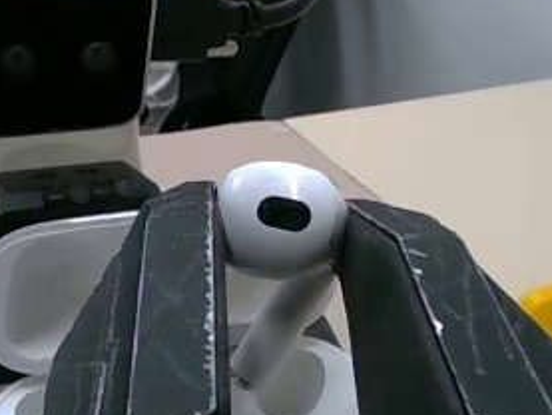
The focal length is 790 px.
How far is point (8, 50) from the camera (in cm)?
16.2
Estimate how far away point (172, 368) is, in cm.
6.3
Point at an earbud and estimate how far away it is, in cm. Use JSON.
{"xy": [283, 214], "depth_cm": 9.8}
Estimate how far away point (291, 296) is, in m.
0.10
